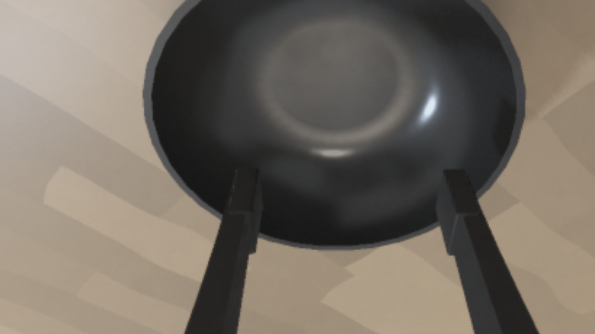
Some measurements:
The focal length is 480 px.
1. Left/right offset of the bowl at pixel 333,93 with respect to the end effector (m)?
left: 0.005
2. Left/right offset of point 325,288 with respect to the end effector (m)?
left: 0.009
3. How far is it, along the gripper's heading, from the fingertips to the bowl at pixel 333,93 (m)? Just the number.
0.051
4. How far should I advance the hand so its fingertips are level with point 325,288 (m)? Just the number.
0.059
